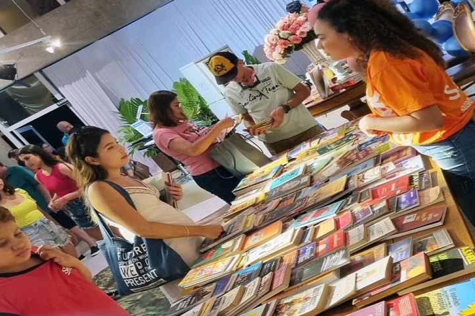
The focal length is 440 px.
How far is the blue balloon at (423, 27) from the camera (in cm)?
448.0
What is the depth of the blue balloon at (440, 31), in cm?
432.8
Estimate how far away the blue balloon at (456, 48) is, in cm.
397.3
